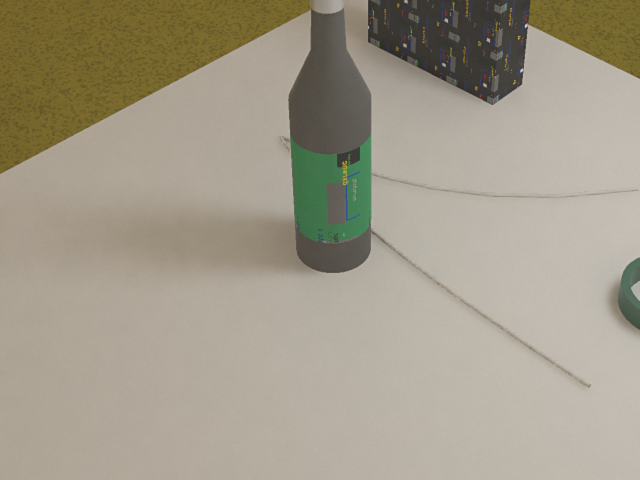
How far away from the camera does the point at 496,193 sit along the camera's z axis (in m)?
1.30

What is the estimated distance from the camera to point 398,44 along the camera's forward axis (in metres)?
1.49

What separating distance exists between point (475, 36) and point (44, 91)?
1.92 meters

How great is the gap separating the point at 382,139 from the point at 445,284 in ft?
0.78

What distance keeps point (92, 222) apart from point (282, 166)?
215 mm

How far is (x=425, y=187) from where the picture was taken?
4.317 ft

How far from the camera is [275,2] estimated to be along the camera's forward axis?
3.38 metres

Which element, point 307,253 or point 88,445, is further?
point 307,253

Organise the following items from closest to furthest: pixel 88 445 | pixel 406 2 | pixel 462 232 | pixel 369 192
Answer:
pixel 88 445 → pixel 369 192 → pixel 462 232 → pixel 406 2

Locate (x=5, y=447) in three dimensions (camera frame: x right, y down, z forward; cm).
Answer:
(-27.3, 18.0, 107.5)

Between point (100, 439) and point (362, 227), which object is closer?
point (100, 439)

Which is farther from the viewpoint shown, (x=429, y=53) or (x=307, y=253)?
(x=429, y=53)

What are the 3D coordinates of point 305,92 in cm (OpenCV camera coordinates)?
(-1.3, -13.1, 110.0)

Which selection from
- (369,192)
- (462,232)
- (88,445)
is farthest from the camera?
(462,232)

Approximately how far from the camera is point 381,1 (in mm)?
1469

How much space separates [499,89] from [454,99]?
2.11 inches

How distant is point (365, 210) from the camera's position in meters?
1.19

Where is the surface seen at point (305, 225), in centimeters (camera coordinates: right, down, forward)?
(-1.4, -1.4, 119.7)

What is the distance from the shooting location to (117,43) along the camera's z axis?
3.25m

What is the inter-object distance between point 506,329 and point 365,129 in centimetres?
22.9

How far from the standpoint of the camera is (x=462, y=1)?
54.04 inches

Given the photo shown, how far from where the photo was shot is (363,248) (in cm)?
122.2

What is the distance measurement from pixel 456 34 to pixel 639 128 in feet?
0.76
